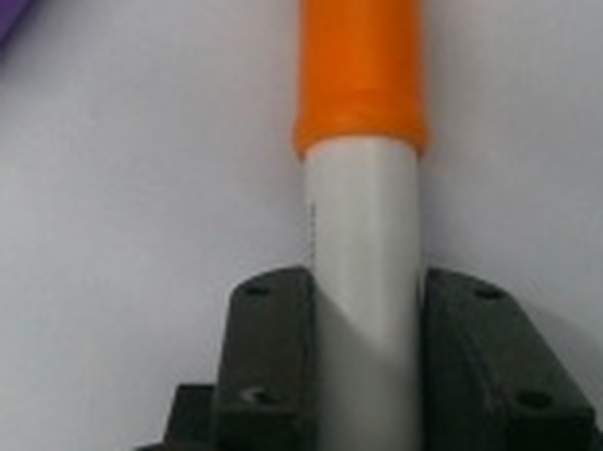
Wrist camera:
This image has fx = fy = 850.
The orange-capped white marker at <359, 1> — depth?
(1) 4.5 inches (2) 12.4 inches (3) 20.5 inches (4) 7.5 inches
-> (1) 4.5 inches
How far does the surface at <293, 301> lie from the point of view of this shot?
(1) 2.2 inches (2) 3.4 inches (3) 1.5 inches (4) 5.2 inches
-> (2) 3.4 inches
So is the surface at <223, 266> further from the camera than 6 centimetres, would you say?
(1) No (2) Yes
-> (2) Yes
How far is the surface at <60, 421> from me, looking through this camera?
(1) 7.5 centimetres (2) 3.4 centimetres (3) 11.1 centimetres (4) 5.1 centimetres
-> (3) 11.1 centimetres
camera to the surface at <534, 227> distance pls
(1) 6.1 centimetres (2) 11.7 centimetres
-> (2) 11.7 centimetres
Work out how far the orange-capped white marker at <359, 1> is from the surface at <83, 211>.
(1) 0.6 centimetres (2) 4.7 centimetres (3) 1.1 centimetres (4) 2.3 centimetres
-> (2) 4.7 centimetres
